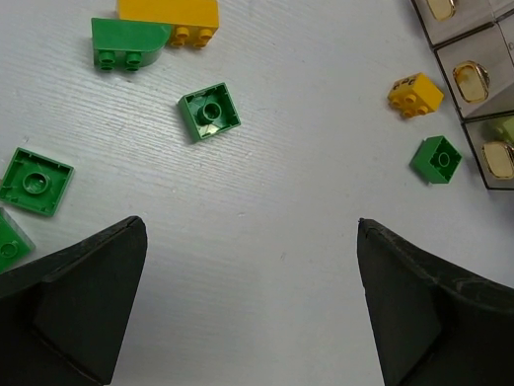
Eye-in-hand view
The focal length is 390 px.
**Question:** To move the dark green lego at pixel (x=36, y=180) away from the middle of the image, do I slide it right or left?
**Answer:** left

**Question:** If the robot turns its camera a little to the right, does the dark green lego at pixel (x=36, y=180) move toward the middle of the view?
**Answer:** no

**Question:** If the gripper sweeps from the far left of the camera view to the far right, does it pass the yellow brick at pixel (x=193, y=16) before or after passing its current position?
**Answer:** before

